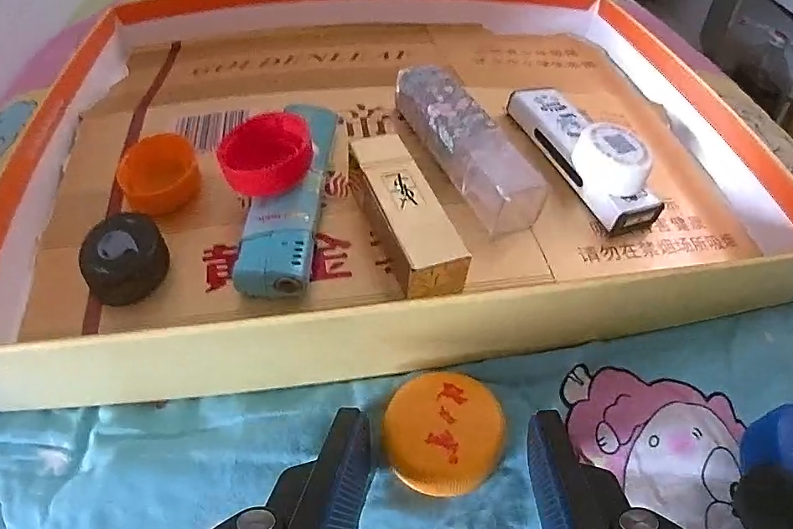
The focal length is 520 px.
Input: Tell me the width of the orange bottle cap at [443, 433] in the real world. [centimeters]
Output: 3.0 centimeters
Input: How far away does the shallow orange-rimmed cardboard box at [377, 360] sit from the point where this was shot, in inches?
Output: 5.1 inches
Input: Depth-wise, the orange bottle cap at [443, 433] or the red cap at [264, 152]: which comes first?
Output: the orange bottle cap
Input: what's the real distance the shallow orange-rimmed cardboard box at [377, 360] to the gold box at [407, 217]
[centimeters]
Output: 4.5 centimeters
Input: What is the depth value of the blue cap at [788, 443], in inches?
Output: 4.2 inches
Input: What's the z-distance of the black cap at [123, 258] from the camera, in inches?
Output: 5.3 inches
